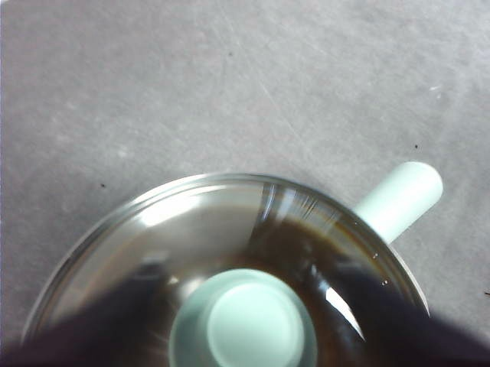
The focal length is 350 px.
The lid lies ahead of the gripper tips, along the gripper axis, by 4.1 cm.
